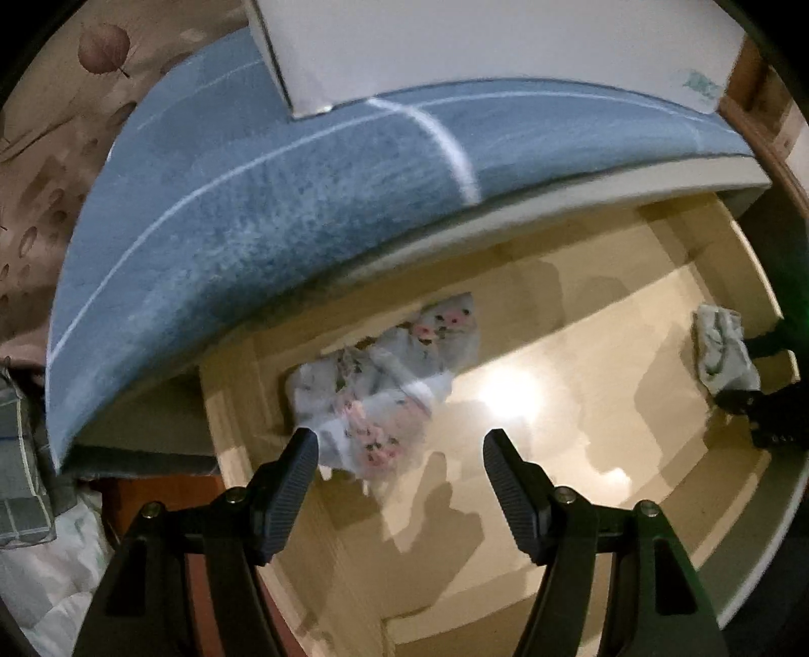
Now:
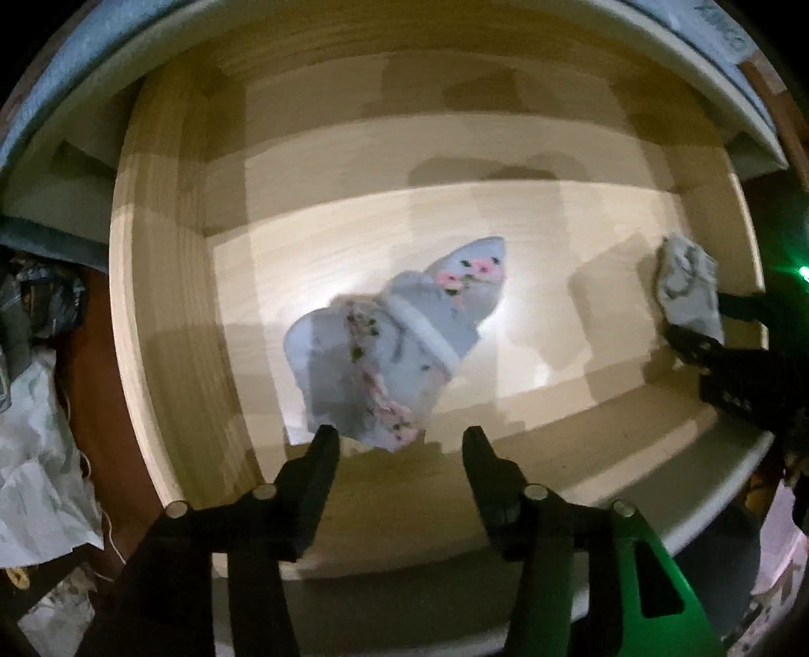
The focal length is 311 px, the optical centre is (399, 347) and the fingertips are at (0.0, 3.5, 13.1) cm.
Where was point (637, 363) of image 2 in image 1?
[697, 436]
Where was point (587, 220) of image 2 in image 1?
[633, 334]
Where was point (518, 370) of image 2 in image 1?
[606, 487]
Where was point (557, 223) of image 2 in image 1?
[610, 350]
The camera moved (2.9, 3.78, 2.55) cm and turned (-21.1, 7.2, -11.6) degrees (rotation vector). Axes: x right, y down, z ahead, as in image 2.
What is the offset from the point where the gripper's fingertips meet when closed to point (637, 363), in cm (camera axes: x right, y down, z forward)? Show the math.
Match in image 1: (697, 436)
Lens distortion: too large to triangulate
Depth ≈ 17.3 cm
Right of the camera ≈ 16.8 cm
Down from the camera ≈ 1.1 cm
From the fingertips = (right, down, depth) - fingertips = (16.8, 1.1, 17.3) - (0.0, 3.5, 13.1) = (16.8, -2.4, 4.2) cm
Would closing now pinch that exact spot? no
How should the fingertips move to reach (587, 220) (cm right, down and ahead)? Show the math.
Match in image 1: (633, 334)
Lens distortion: too large to triangulate
Depth ≈ 16.3 cm
Right of the camera ≈ 12.2 cm
Down from the camera ≈ -8.3 cm
From the fingertips = (right, down, depth) - fingertips = (12.2, -8.3, 16.3) - (0.0, 3.5, 13.1) = (12.2, -11.8, 3.2) cm
Would closing now pinch that exact spot? no
